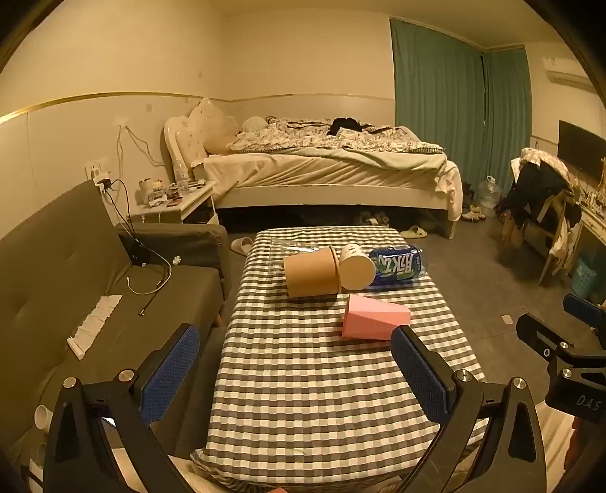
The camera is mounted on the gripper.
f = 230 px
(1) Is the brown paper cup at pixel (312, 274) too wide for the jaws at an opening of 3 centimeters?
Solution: Yes.
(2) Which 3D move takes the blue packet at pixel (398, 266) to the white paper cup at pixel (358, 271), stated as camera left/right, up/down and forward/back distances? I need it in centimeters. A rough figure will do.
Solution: Left 8 centimeters, down 1 centimeter and forward 1 centimeter.
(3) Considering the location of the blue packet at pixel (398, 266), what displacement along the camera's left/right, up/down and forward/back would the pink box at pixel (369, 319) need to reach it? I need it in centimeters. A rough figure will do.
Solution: Right 9 centimeters, up 7 centimeters and forward 10 centimeters.
